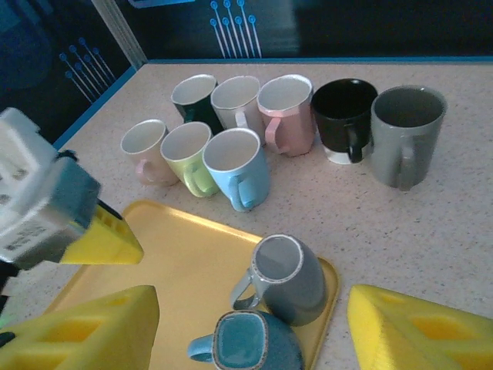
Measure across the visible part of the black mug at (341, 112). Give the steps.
Real size: about 12.2 cm
Edges: (333, 161), (347, 78)
Apparent size = sqrt((347 - 333)^2 + (161 - 78)^2) = 84 px
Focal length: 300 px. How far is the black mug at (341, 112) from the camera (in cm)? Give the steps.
Distance = focal length * real size / apparent size = 300 * 12.2 / 84 = 43.6 cm
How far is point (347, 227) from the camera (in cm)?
40.6
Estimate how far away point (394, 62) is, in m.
0.60
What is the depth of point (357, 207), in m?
0.42
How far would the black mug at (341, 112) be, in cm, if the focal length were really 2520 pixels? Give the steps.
Distance = focal length * real size / apparent size = 2520 * 12.2 / 84 = 366.0 cm
